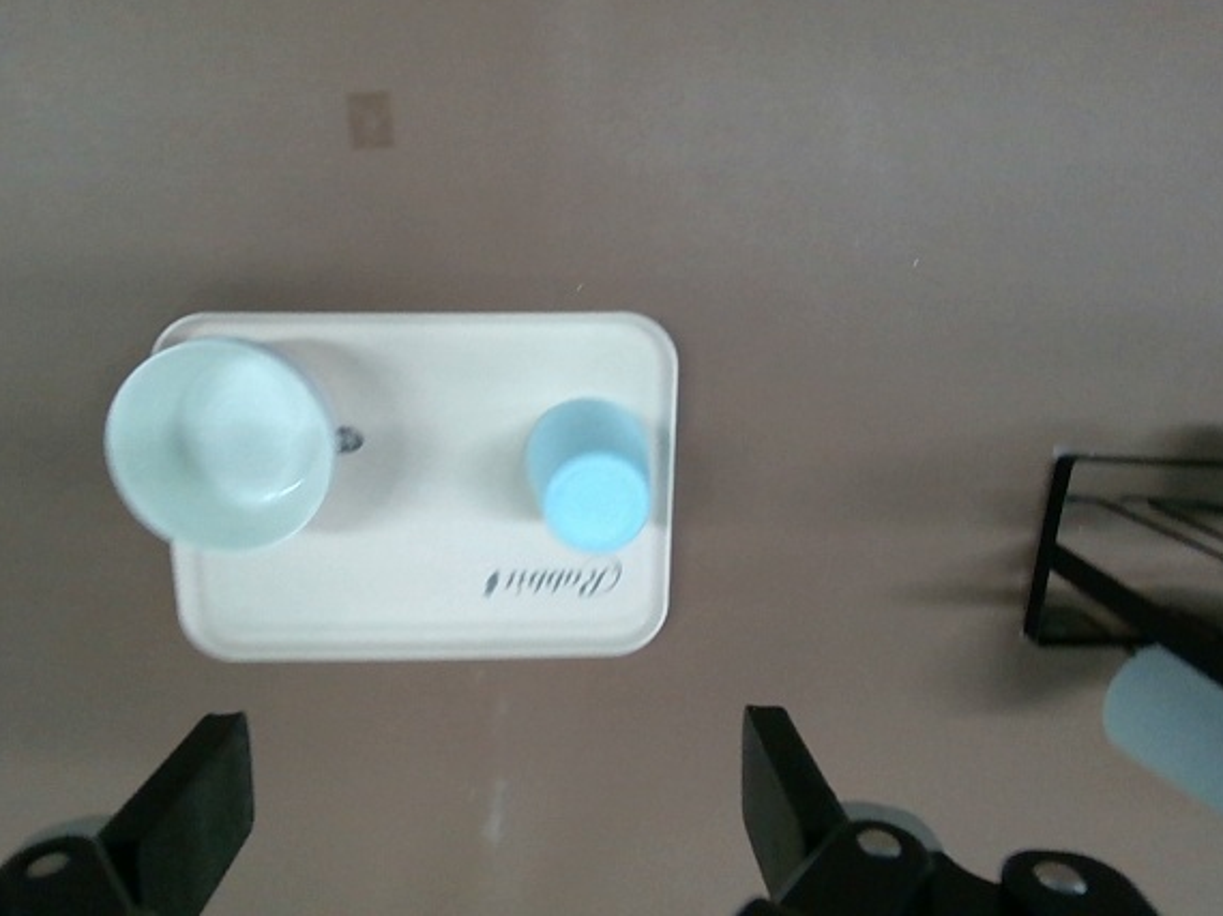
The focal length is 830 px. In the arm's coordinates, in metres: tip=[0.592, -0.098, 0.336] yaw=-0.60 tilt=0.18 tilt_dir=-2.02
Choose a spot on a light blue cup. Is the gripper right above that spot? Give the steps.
Light blue cup: at (586, 449)
Going straight down, the gripper lands at: (519, 365)
Offset right in the picture ≈ 0.034 m
Offset up in the picture ≈ -0.028 m
Picture right, in the arm's axes = (cos(yaw), sin(yaw)) = (cos(-0.60), sin(-0.60)) = (0.825, -0.565)
Picture up, in the arm's axes = (-sin(yaw), cos(yaw)) = (0.565, 0.825)
Move = offset right × picture right + offset up × picture up = 0.034 × (0.825, -0.565) + (-0.028) × (0.565, 0.825) = (0.012, -0.042) m
Target = tip + move = (0.592, -0.098) + (0.012, -0.042) = (0.604, -0.140) m
Distance to move = √(0.012² + (-0.042)²) = 0.044 m
Lined up (within 0.02 m)? 0.044 ≥ 0.02, so no
